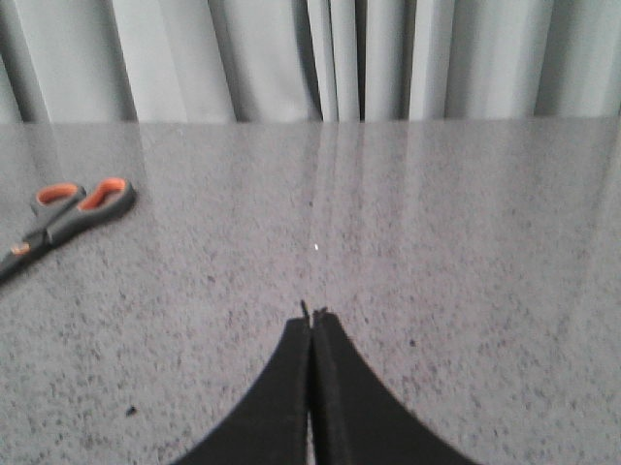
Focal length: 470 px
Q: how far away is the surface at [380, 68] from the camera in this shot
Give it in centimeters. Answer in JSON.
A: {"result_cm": 61.2}
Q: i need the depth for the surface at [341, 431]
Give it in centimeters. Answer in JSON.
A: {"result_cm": 6.8}
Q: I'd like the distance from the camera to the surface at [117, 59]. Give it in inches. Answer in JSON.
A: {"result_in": 24.8}
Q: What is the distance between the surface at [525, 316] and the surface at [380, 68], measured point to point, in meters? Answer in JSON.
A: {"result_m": 0.438}
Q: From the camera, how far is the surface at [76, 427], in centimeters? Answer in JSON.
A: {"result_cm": 19.5}
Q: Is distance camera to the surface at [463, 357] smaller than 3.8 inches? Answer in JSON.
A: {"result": false}
